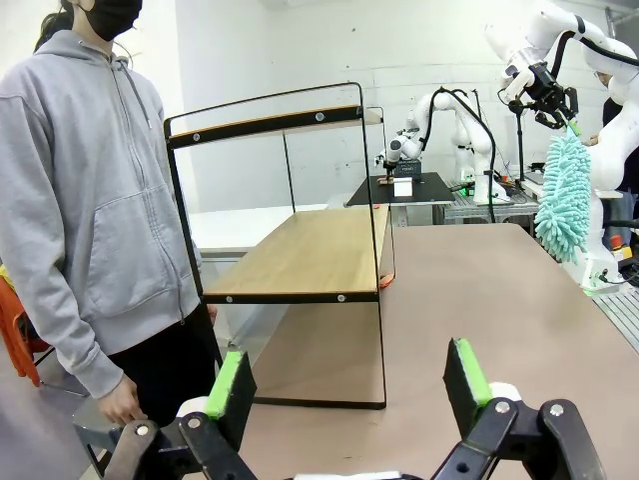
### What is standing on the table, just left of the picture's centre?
It is a rack with a black metal frame and wooden boards.

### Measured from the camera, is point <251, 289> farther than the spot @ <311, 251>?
Nope

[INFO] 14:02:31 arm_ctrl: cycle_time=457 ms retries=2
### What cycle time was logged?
The logged cycle time was 457 ms.

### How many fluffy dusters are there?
Just one.

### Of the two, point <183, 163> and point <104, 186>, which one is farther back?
Point <183, 163>

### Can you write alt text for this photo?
A person in a grey hoodie stands by a table in a robotics lab, with white robot arms in the background.

